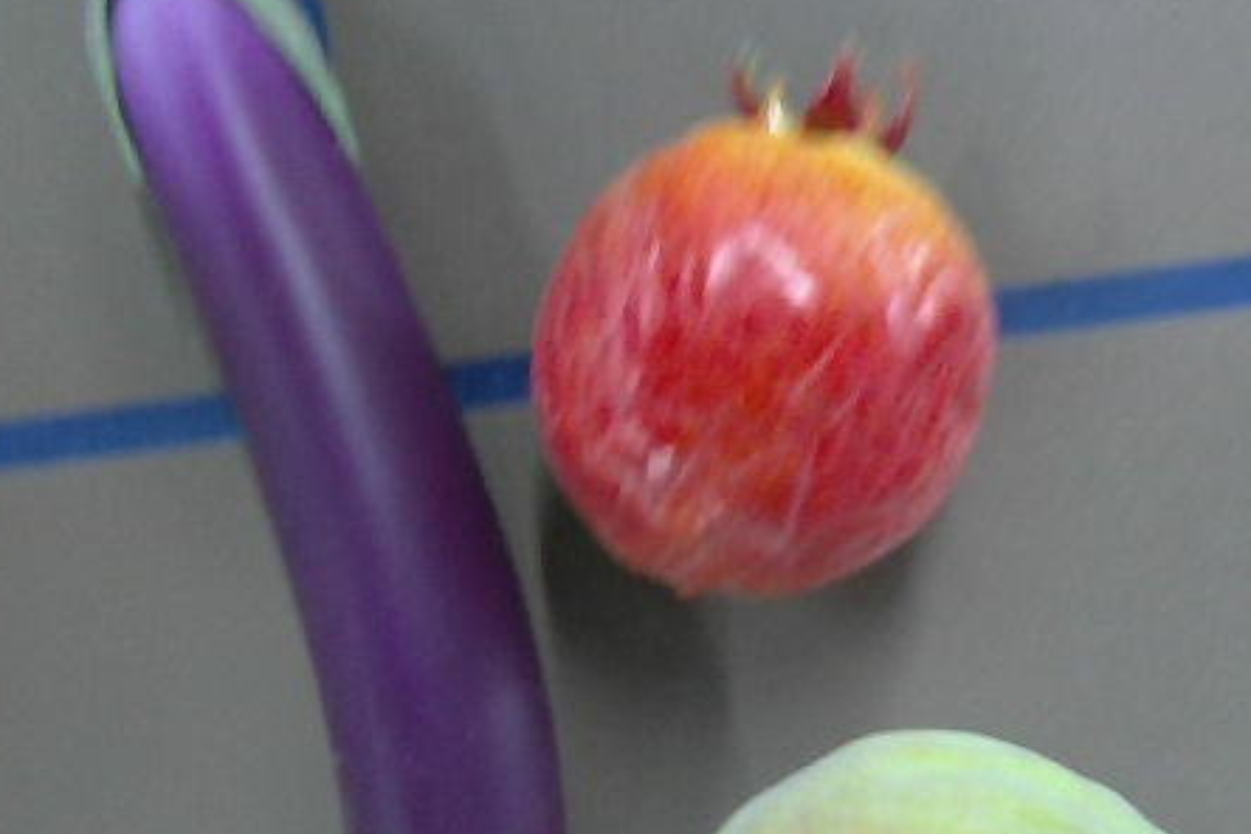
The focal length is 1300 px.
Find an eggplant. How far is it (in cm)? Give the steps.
Location: (223, 100)
Edge pixels: (251, 460), (453, 401)
Apparent size = sqrt((453 - 251)^2 + (460 - 401)^2) = 210 px
Physical size: about 3.9 cm
Depth = focal length * physical size / apparent size = 1300 * 3.9 / 210 = 24.1 cm
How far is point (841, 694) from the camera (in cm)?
25.2
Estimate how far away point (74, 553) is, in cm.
25.9
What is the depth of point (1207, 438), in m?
0.247
